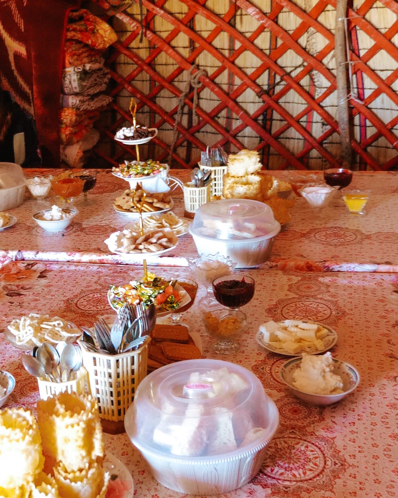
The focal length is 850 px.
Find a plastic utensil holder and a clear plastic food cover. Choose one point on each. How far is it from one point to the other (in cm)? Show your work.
Plastic utensil holder: pixel (115, 378), depth ~ 156.3 cm
Clear plastic food cover: pixel (200, 410), depth ~ 144.7 cm
Gap across the image ~ 16.1 cm
Depth gap = 156.3 - 144.7 = 11.6 cm
Total distance = sqrt(gap across the image**2 + depth gap**2) = sqrt(16.1**2 + 11.6**2) = 19.8 cm
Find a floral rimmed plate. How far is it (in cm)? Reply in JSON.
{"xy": [309, 349], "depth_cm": 179.2}
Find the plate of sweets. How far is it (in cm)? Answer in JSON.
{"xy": [150, 294], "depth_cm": 183.9}
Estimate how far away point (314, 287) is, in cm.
216.5
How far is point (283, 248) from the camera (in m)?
2.46
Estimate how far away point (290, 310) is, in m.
2.01
